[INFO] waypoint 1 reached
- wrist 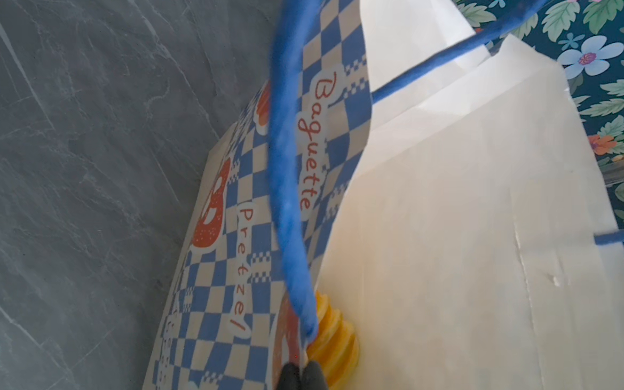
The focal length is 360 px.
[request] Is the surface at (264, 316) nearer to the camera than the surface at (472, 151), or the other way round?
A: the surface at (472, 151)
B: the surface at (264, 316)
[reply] B
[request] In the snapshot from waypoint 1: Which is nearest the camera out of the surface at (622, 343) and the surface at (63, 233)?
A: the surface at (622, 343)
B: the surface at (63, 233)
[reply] A
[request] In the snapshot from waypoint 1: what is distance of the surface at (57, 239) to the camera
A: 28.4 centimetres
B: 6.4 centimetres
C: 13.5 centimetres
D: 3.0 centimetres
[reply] A
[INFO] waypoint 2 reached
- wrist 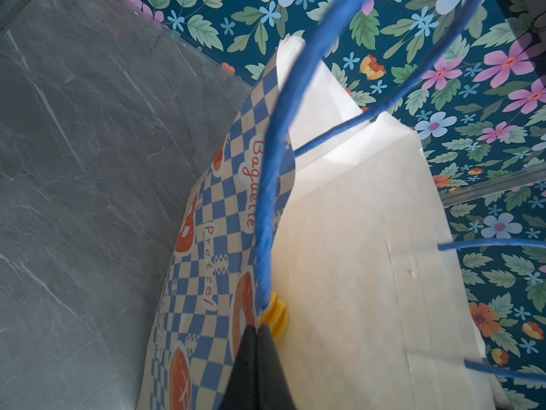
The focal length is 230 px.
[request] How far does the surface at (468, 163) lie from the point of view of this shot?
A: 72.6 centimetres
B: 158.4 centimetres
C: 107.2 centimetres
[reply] A
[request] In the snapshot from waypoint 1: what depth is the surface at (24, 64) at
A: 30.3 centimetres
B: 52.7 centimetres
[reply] A
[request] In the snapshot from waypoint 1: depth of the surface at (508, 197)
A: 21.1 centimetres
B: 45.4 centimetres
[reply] A
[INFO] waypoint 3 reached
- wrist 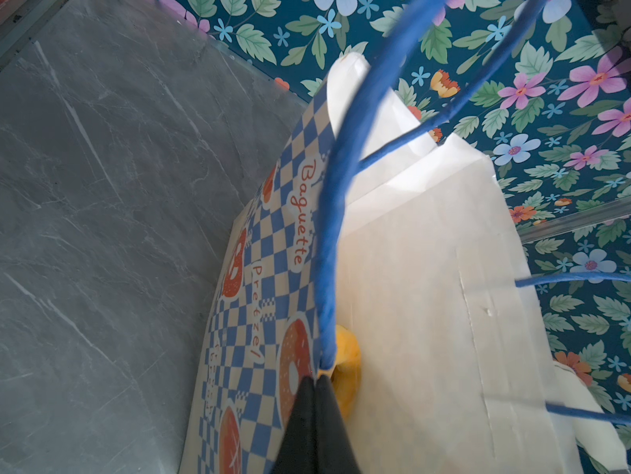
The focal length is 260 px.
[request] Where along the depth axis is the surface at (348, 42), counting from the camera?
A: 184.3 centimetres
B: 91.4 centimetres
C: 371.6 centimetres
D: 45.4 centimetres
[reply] D
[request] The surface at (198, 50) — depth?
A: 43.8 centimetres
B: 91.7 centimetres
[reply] A
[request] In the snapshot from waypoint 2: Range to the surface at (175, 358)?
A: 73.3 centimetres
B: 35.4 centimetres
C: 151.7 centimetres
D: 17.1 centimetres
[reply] D
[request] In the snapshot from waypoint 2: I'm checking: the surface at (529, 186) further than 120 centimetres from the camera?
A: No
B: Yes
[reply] A
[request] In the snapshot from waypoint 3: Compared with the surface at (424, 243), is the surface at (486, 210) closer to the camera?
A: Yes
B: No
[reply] A
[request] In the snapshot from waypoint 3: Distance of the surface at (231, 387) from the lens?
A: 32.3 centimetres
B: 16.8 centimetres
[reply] B
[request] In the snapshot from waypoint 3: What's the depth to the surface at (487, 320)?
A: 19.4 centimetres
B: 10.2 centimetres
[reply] A
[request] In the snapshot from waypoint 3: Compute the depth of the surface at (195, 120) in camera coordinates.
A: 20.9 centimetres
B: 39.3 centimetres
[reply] B
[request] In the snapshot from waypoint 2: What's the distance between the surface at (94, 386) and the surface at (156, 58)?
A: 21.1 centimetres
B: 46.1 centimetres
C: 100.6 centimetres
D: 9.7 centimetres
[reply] B
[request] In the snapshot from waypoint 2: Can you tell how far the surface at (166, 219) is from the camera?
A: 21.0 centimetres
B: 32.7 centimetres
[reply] B
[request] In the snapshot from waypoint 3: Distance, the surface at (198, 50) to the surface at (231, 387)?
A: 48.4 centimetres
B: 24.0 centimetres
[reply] A
